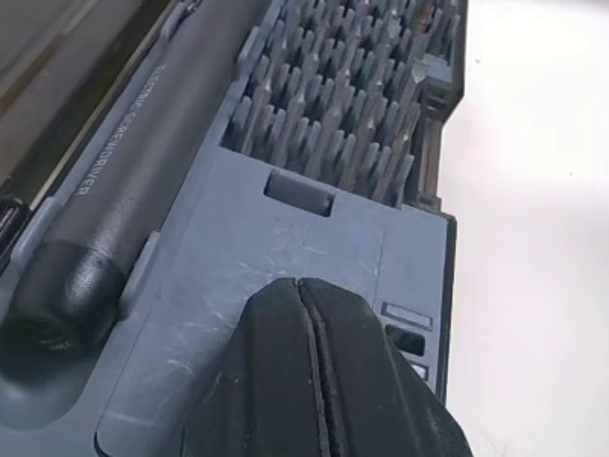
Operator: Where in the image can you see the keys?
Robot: I can't find the keys in this picture.
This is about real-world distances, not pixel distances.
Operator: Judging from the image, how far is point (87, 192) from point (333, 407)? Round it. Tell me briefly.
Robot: They're about 6 centimetres apart.
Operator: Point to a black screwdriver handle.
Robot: (154, 128)
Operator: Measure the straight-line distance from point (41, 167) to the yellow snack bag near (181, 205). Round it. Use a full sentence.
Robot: I can't answer that: there isn't a yellow snack bag in the photo.
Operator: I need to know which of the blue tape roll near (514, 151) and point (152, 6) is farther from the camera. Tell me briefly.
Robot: I can't spot any blue tape roll.
